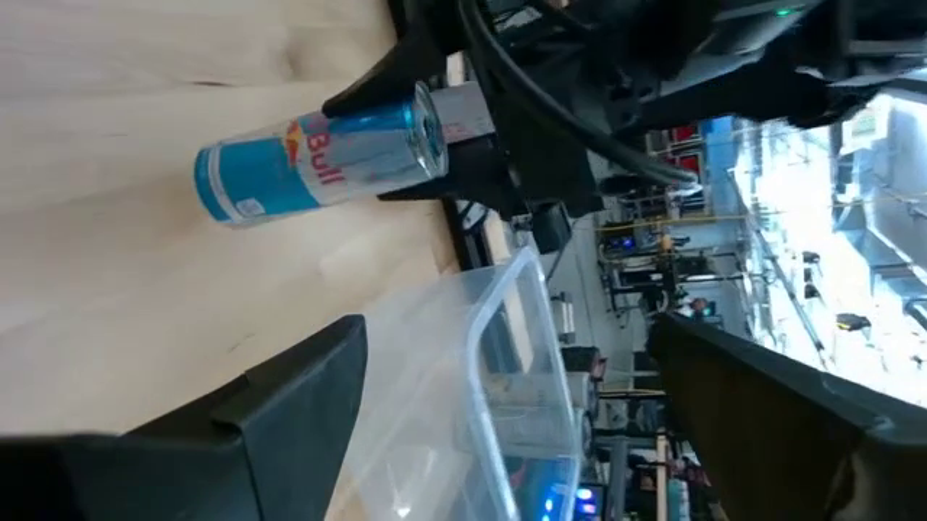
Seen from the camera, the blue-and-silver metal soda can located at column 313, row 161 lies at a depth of 0.238 metres.
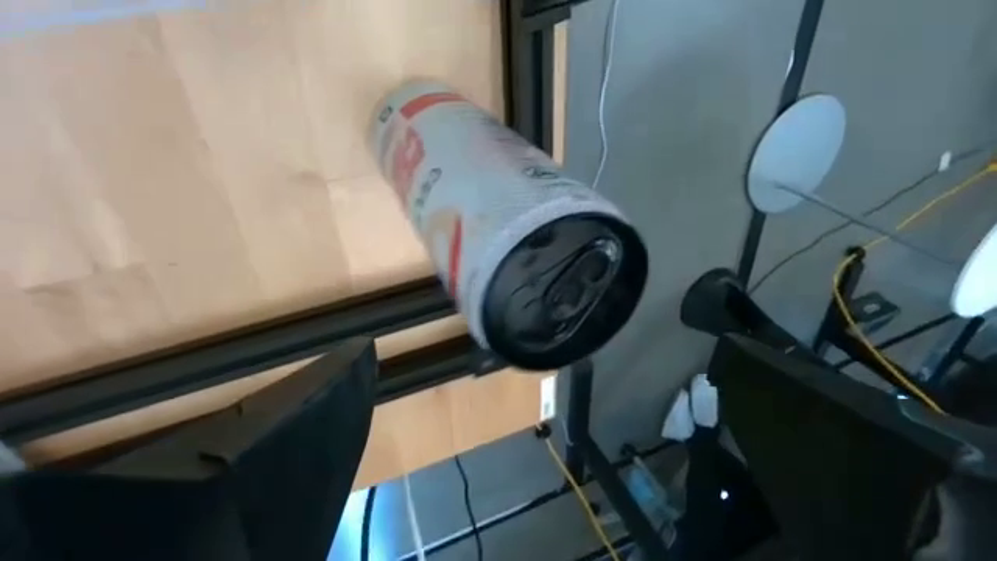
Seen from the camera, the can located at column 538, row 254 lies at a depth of 0.143 metres.
